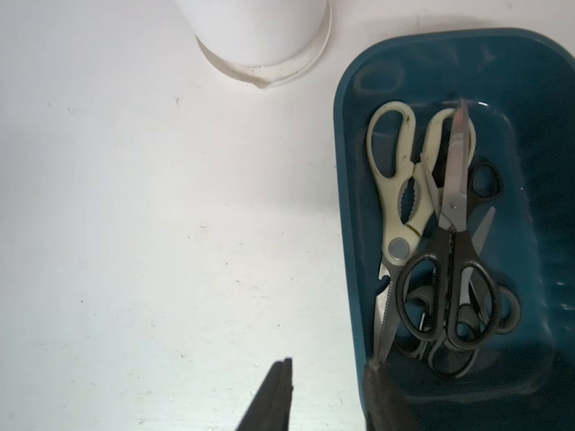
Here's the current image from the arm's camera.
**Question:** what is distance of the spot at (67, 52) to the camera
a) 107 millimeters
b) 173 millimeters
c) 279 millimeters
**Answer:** c) 279 millimeters

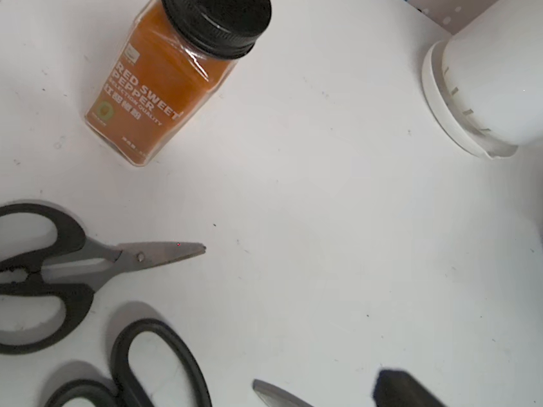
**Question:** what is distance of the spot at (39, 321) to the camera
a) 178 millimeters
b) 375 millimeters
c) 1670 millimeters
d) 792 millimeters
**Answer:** a) 178 millimeters

